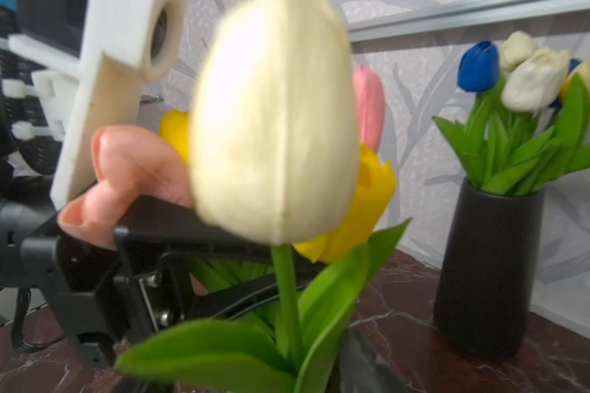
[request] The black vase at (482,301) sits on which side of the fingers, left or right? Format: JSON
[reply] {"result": "right"}
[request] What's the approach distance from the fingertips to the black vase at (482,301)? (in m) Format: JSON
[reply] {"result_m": 0.175}
